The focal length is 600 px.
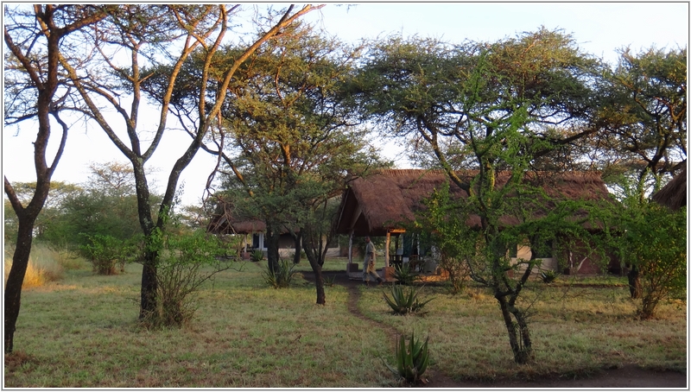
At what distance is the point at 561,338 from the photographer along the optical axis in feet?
24.4

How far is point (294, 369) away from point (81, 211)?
70.2 feet

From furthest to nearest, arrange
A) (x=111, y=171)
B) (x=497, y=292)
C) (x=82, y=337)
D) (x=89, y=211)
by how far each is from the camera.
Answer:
(x=111, y=171), (x=89, y=211), (x=82, y=337), (x=497, y=292)

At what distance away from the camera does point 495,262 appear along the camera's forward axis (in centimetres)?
572

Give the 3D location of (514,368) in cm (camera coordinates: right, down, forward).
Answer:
(163, 166, 579)

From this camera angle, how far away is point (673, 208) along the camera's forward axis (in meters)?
9.71

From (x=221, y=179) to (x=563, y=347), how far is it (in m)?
15.8

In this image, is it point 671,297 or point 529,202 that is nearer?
point 529,202

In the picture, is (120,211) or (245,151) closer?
(245,151)

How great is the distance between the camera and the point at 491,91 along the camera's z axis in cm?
1312

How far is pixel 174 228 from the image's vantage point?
334 inches

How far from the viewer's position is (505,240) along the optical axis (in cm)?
563

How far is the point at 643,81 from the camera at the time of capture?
13.3 metres

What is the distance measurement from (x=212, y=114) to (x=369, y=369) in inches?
177

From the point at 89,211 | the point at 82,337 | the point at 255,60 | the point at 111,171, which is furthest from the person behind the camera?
the point at 111,171

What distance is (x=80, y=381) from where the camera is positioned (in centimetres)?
552

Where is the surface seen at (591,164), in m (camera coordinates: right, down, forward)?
(6.57, -0.84, 16.09)

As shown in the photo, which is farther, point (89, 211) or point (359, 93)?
point (89, 211)

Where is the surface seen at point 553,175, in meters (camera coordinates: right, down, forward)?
(5.11, -0.50, 14.80)

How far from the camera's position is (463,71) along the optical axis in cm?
1342

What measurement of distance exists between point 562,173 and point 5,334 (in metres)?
12.8

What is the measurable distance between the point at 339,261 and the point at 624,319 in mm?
24627

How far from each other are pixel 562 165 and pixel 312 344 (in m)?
9.99
